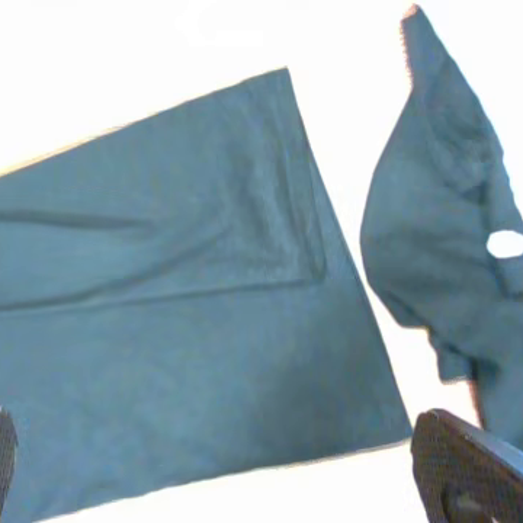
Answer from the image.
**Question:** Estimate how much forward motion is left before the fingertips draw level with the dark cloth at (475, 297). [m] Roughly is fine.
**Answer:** 0.22 meters

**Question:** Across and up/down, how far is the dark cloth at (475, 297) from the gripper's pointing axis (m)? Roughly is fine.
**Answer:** 0.19 meters right; 0.09 meters down

